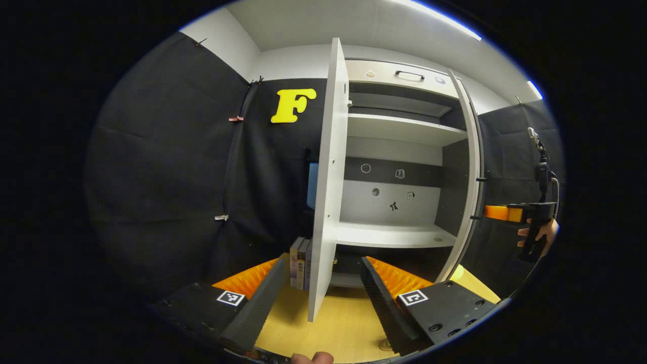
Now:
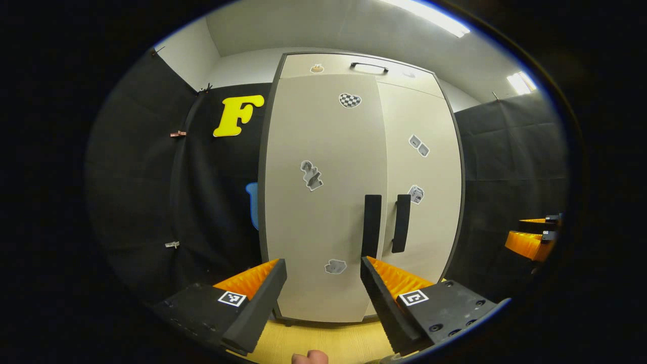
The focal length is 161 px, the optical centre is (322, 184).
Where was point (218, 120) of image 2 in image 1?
[275, 109]
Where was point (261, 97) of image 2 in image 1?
[313, 90]
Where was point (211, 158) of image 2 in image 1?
[268, 142]
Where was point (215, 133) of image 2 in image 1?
[273, 120]
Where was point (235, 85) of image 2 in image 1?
[286, 78]
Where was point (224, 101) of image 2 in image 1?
[279, 92]
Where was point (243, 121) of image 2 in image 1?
[299, 111]
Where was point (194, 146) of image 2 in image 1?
[252, 130]
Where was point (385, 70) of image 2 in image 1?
[422, 77]
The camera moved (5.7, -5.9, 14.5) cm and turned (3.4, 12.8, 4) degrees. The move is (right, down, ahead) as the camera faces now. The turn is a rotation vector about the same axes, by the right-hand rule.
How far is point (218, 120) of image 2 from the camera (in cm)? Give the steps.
Match in image 1: (275, 109)
Lens distortion: too large to triangulate
Estimated depth ≈ 79.7 cm
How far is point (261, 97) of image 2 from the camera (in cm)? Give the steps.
Match in image 1: (313, 90)
Lens distortion: too large to triangulate
Estimated depth ≈ 87.4 cm
